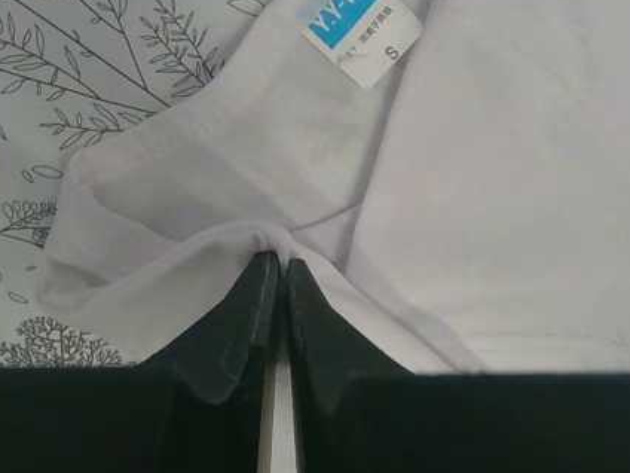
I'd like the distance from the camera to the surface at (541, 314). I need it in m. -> Approximately 0.220 metres.
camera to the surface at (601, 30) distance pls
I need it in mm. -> 183 millimetres.
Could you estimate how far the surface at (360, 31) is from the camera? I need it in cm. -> Depth: 16.8 centimetres.
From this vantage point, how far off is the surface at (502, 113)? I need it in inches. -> 7.4 inches, roughly.
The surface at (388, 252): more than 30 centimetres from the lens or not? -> no
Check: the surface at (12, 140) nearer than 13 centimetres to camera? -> no
